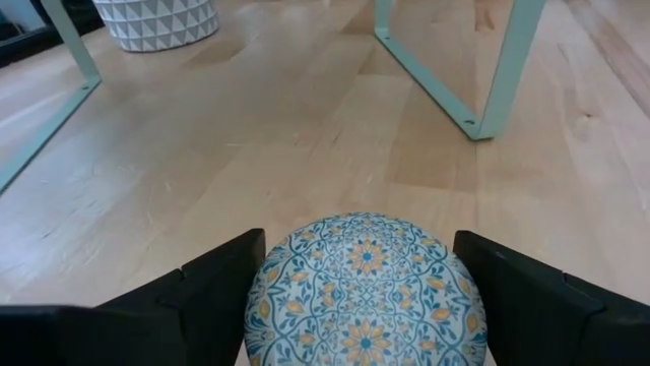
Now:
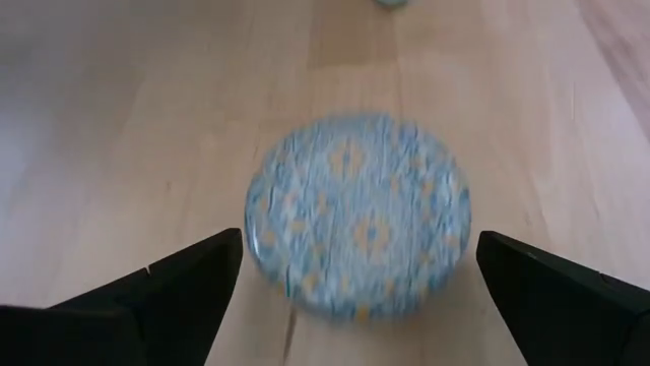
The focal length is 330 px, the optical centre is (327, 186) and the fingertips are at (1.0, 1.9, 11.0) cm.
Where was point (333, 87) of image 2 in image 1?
[407, 203]
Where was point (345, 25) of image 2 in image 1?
[428, 149]
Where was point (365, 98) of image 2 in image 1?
[438, 219]
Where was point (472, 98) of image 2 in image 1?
[561, 249]
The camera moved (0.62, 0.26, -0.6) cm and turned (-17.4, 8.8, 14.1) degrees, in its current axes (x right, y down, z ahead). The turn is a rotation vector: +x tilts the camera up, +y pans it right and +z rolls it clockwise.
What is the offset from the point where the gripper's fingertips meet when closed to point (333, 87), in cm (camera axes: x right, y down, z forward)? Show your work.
Same point in image 1: (407, 203)
Lens distortion: small, but the parallax is too slight for a reliable depth
Depth by eye ≈ 16.4 cm
Right of the camera = (x - centre x) · depth / focal length = (333 - 327) · 16.4 / 330 = 0.3 cm
Down from the camera = (y - centre y) · depth / focal length = (87 - 186) · 16.4 / 330 = -4.9 cm
Offset = (right, down, depth) - fingertips = (0.3, -4.9, 16.4) - (1.0, 1.9, 11.0) = (-0.7, -6.8, 5.4) cm
Between the fingers? no
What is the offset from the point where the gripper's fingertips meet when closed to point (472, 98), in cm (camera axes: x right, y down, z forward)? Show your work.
Same point in image 1: (561, 249)
Lens distortion: small, but the parallax is too slight for a reliable depth
Depth by eye ≈ 15.1 cm
Right of the camera = (x - centre x) · depth / focal length = (472 - 327) · 15.1 / 330 = 6.6 cm
Down from the camera = (y - centre y) · depth / focal length = (98 - 186) · 15.1 / 330 = -4.0 cm
Offset = (right, down, depth) - fingertips = (6.6, -4.0, 15.1) - (1.0, 1.9, 11.0) = (5.6, -5.9, 4.1) cm
Between the fingers? no
